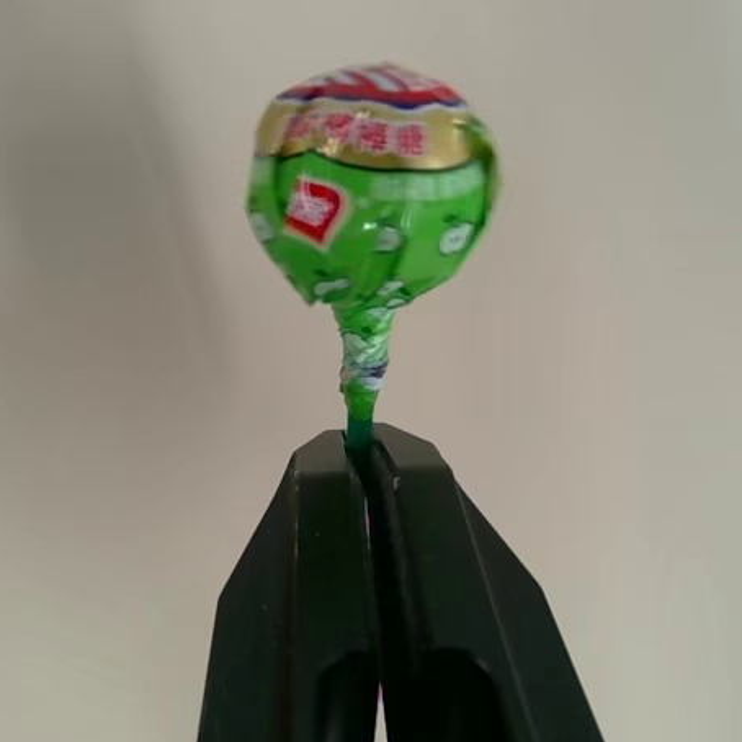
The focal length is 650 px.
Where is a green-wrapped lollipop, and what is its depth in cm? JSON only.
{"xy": [375, 187], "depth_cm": 7.7}
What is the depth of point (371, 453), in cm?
8.8
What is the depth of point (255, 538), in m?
0.070
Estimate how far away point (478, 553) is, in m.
0.067
